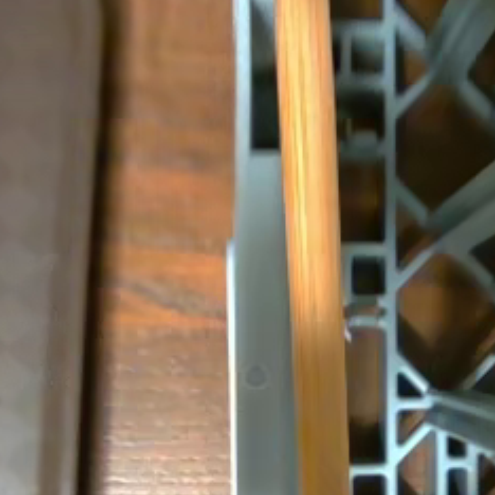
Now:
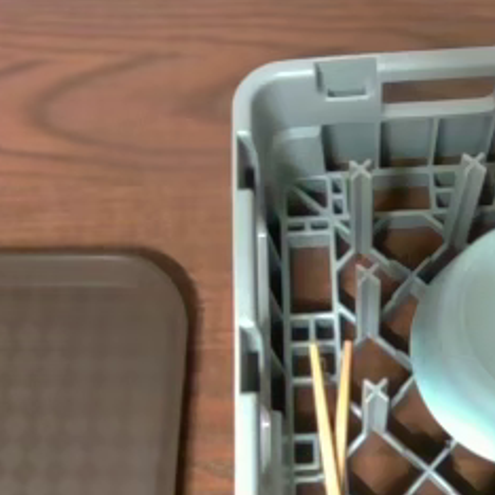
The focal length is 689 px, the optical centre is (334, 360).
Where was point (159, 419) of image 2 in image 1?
[58, 200]
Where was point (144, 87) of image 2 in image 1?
out of view
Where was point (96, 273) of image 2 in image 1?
out of view
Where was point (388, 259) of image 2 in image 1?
out of view
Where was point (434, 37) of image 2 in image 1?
out of view
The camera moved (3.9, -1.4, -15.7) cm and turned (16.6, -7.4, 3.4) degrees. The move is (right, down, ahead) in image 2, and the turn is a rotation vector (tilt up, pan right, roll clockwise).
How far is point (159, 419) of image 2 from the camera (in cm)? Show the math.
Same point in image 1: (58, 200)
Lens distortion: small
Without the rotation = (58, 200) rotated by (-16.6, 7.4, -3.4) degrees = (159, 418)
Parallax in y = 418 - 419 = -1 px, too small to triangulate
Depth by eye ~ 38.2 cm
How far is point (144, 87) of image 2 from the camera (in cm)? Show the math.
Same point in image 1: out of view, so can't triangulate
Depth by eye ~ 44.8 cm
